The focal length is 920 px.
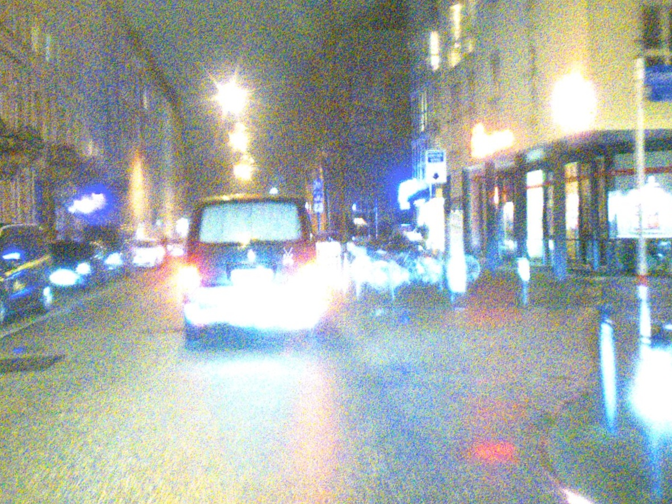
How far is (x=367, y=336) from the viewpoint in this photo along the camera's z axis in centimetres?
1305

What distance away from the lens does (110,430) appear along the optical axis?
23.2ft

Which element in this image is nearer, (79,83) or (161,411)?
(161,411)

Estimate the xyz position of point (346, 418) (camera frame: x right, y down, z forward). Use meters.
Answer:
(0.08, 1.31, 7.64)

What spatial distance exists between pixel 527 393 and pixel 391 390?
1.26 metres

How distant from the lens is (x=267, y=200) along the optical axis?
38.3 ft

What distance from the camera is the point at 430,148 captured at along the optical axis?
21453 mm

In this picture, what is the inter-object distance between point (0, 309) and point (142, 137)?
62255mm

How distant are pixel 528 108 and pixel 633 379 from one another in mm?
19484

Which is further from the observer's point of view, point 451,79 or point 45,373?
point 451,79

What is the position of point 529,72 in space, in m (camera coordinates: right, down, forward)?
(4.99, -4.42, 23.93)

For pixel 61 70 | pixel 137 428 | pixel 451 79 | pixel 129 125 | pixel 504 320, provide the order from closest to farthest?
pixel 137 428 → pixel 504 320 → pixel 451 79 → pixel 61 70 → pixel 129 125

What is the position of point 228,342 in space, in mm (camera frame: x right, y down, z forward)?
(-1372, 1110, 11693)

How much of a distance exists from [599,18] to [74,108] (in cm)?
3301

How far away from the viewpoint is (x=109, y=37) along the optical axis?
192 ft

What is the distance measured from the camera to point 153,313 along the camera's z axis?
1729 centimetres

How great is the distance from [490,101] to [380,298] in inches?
379

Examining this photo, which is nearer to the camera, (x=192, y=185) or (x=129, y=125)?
(x=192, y=185)

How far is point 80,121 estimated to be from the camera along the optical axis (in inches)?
1888

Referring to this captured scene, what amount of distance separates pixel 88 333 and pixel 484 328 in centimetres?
613

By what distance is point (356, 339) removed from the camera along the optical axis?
495 inches

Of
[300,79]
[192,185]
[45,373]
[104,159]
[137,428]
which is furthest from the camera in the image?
[104,159]

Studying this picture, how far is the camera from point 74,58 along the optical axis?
47.0m
